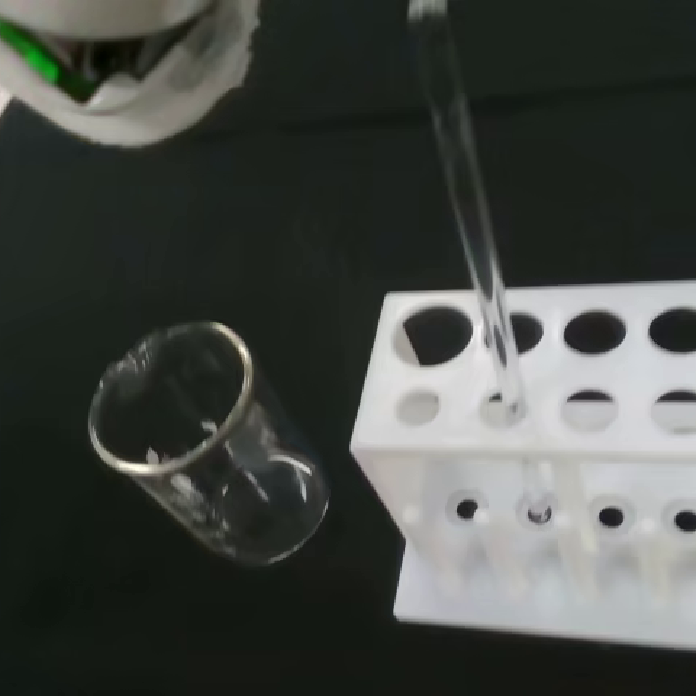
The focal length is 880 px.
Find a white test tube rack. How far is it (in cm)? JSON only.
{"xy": [673, 441], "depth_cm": 27.5}
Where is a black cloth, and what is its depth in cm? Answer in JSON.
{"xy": [657, 144], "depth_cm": 47.7}
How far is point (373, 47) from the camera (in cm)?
60.8
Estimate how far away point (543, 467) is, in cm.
33.2
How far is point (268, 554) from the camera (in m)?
0.39
